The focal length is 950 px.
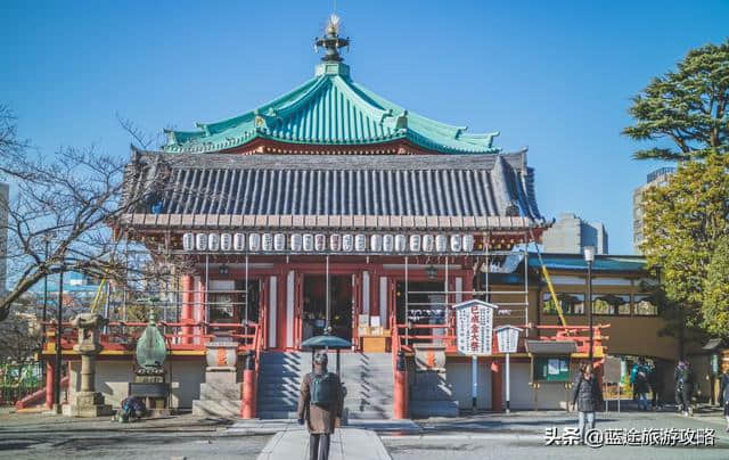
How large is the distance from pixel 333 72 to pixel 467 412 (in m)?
19.1

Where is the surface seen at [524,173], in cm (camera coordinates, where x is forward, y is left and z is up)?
(3288, -557, 196)

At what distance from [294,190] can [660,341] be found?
54.3ft

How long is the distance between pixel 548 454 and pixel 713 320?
15359 mm

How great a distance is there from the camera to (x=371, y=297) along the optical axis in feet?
104

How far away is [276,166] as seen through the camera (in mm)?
33188

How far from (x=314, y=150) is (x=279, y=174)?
11.9ft

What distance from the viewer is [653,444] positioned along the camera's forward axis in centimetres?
1948

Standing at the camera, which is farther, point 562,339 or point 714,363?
point 714,363

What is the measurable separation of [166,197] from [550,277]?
16.1 m

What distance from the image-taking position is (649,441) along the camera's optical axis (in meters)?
19.8

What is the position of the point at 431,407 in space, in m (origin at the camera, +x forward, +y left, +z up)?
(26.61, -1.88, -4.99)

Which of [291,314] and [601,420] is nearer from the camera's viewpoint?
[601,420]

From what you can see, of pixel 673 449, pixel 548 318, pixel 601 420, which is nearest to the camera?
pixel 673 449

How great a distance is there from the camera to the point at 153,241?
29859 mm

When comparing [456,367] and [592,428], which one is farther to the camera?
[456,367]

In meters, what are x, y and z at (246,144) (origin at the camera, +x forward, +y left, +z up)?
(35.88, 4.47, 3.26)

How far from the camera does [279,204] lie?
104 feet

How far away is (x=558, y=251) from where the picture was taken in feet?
194

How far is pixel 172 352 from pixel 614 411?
45.3ft

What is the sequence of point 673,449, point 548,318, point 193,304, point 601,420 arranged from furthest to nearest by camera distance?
point 548,318, point 193,304, point 601,420, point 673,449

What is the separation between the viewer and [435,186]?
107 feet

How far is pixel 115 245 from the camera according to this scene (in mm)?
20031
